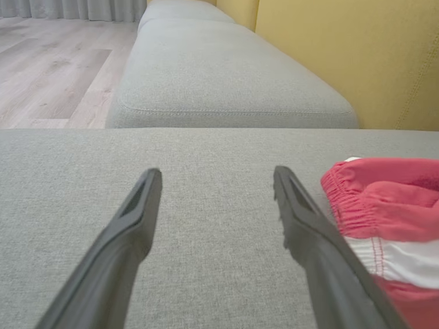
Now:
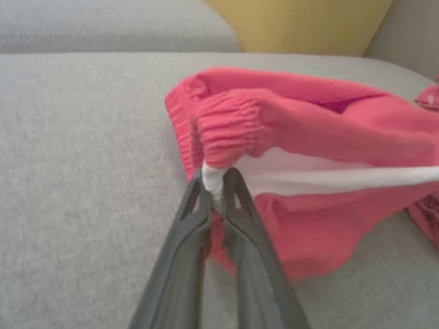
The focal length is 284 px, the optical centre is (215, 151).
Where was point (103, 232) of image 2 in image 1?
[282, 267]
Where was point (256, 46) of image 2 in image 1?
[373, 120]
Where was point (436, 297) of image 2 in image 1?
out of view
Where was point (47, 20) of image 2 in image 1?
[204, 100]
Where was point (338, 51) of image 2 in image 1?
out of view
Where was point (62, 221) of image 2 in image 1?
[254, 254]
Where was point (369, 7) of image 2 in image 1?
out of view
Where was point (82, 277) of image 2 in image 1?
[273, 295]
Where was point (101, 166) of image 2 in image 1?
[272, 219]
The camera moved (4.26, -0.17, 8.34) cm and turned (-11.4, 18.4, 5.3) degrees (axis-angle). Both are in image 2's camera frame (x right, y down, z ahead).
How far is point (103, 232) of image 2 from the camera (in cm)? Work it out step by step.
Same point in image 1: (282, 267)
Lens distortion: small
Without the rotation = (282, 267) rotated by (11.4, -18.4, -5.3) degrees = (195, 201)
Parallax in x = 195 - 103 = 92 px
Pixels from centre = 195 - 215 = -20 px
Depth = (focal length · move right - pixels from centre · move ahead) / parallax = (284 · 4.26 - (-20) · 8.34) / 92 = (1209.84 - (-166.8)) / 92 = 1376.64 / 92 = 15.0 cm
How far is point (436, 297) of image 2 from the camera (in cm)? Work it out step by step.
Same point in image 1: out of view, so can't triangulate
Estimated depth ≈ 16.6 cm
